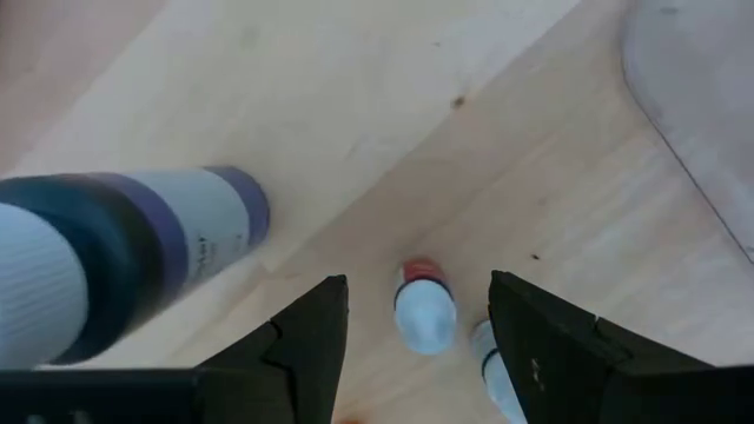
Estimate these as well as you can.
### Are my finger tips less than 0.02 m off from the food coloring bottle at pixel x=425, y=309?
Yes

